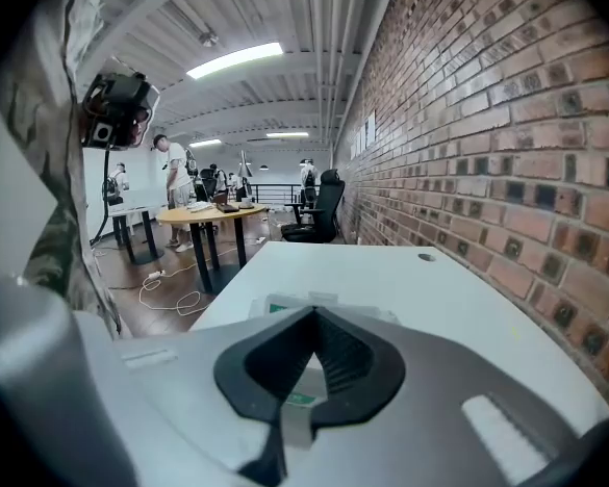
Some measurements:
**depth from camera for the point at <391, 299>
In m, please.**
In this image, the depth of the point at <391, 299> is roughly 0.25 m.

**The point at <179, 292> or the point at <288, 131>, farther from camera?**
Between the point at <179, 292> and the point at <288, 131>, the greater distance from the camera belongs to the point at <288, 131>.

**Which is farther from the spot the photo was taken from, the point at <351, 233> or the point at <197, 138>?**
Out of the point at <351, 233> and the point at <197, 138>, the one further from the camera is the point at <197, 138>.

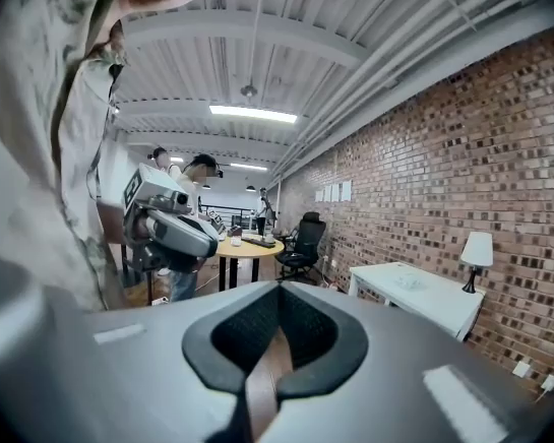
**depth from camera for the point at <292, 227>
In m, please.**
In this image, the depth of the point at <292, 227> is roughly 4.31 m.

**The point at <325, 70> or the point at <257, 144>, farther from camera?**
Between the point at <325, 70> and the point at <257, 144>, the greater distance from the camera belongs to the point at <257, 144>.

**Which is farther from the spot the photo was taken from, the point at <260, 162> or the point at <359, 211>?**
Out of the point at <260, 162> and the point at <359, 211>, the one further from the camera is the point at <260, 162>.

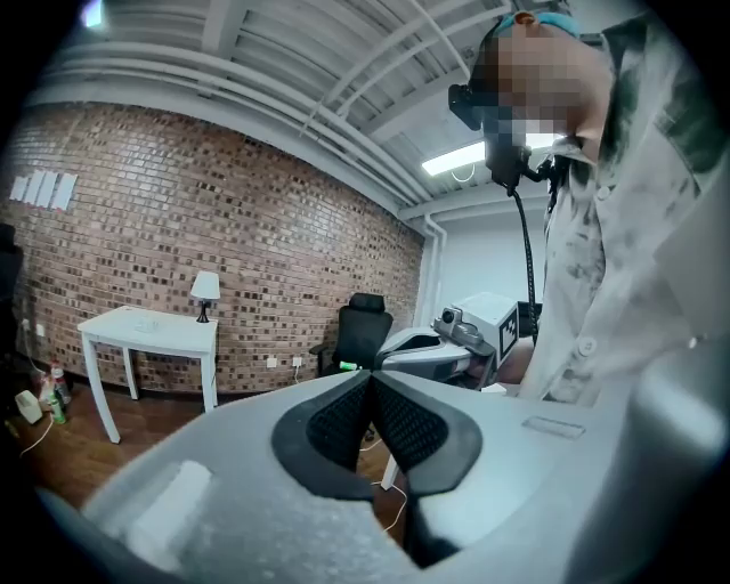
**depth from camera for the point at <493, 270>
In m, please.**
In this image, the depth of the point at <493, 270> is roughly 1.93 m.

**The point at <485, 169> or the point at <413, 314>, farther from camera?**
Between the point at <485, 169> and the point at <413, 314>, the greater distance from the camera belongs to the point at <413, 314>.

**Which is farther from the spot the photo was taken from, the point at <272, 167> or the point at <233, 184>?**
Out of the point at <272, 167> and the point at <233, 184>, the one further from the camera is the point at <272, 167>.

